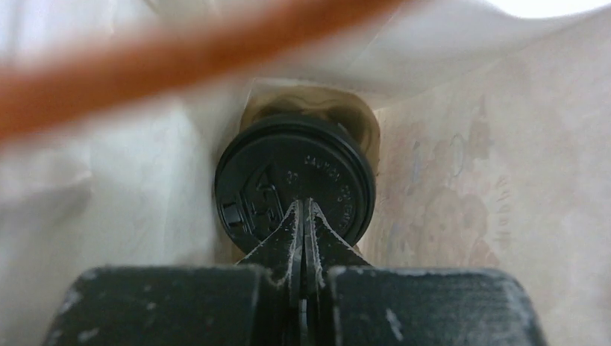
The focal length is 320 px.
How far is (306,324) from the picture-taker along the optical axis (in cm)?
6.4

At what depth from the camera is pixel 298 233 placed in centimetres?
10.3

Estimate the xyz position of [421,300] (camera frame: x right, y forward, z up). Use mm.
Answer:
(11, 32, -13)

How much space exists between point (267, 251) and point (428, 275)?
0.197ft

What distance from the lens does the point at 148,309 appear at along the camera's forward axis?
0.031 meters

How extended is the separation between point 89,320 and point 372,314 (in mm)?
27

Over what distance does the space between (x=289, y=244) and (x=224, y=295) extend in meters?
0.061

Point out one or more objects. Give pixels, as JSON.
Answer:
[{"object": "paper bag", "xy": [515, 178]}, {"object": "lidded cup", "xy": [292, 171]}, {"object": "orange handle", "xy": [180, 59]}, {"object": "takeout cup", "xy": [295, 189]}]

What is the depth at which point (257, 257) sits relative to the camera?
0.273 feet

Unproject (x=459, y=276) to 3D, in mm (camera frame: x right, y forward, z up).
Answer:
(16, 33, -11)

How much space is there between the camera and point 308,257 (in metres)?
0.083

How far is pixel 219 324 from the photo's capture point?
0.100 feet

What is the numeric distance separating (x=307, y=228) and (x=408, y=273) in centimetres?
7.4

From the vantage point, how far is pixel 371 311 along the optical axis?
0.102 feet

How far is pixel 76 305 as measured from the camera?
0.032m
